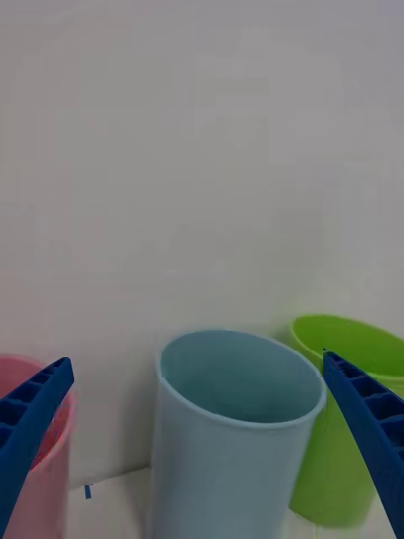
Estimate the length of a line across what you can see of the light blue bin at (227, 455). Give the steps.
Actual span: about 13.9 cm
Edge pixels: (154, 432), (307, 441)
Span in pixels = sqrt((307 - 154)^2 + (441 - 432)^2) = 153 px
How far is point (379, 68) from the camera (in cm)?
40.8
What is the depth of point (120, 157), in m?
0.318
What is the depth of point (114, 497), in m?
0.413
